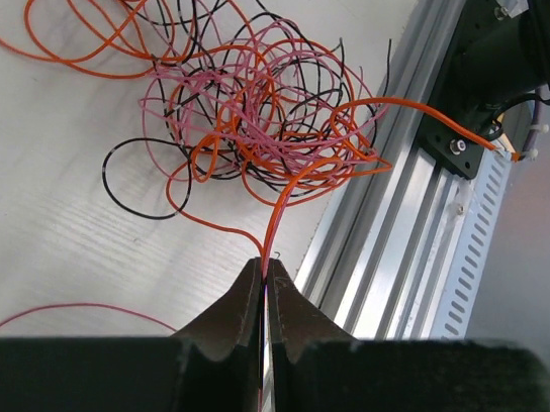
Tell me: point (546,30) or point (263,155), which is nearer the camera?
Point (263,155)
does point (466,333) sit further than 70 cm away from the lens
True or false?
False
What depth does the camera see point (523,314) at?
About 37.8 cm
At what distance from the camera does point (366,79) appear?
About 32.6 cm
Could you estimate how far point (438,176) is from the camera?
About 34.9 cm
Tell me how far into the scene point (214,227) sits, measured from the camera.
About 24.3 cm
